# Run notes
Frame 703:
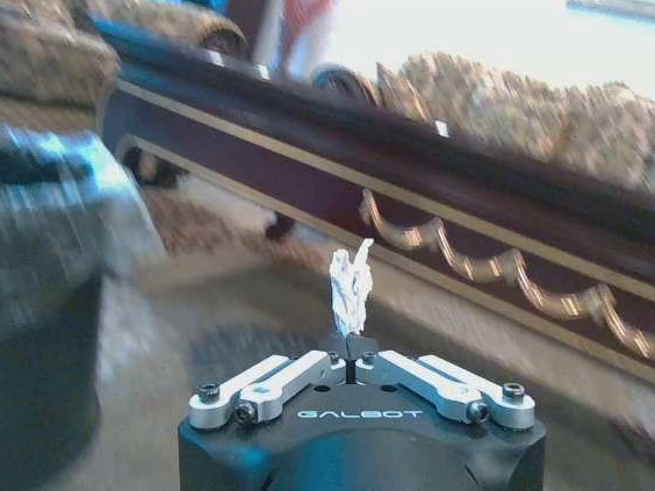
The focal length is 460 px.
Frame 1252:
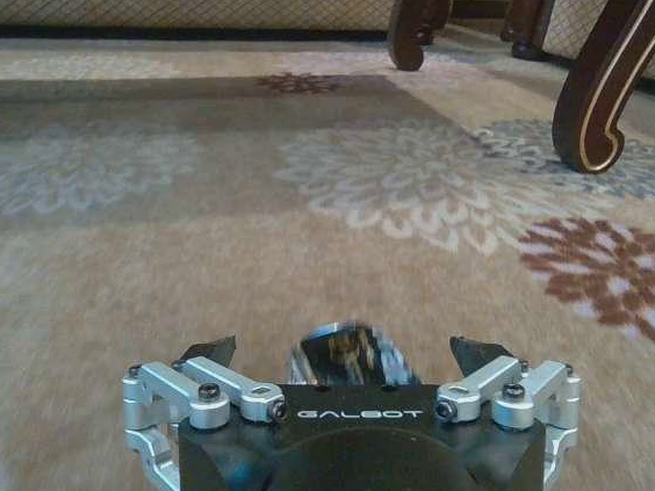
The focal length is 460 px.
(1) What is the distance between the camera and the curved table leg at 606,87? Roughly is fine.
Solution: 60 cm
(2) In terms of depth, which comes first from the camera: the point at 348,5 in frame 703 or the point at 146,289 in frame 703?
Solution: The point at 146,289 in frame 703
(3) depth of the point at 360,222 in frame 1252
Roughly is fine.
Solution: 51 cm
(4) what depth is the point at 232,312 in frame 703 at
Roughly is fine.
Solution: 103 cm
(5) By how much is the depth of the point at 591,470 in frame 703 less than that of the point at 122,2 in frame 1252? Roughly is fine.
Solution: 48 cm
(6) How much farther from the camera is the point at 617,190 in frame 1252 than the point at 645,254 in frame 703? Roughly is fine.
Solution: 8 cm
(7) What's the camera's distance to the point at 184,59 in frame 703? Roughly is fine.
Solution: 77 cm
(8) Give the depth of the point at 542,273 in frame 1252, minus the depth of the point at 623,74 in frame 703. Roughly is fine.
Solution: -182 cm
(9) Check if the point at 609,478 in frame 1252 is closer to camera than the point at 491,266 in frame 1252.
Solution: Yes
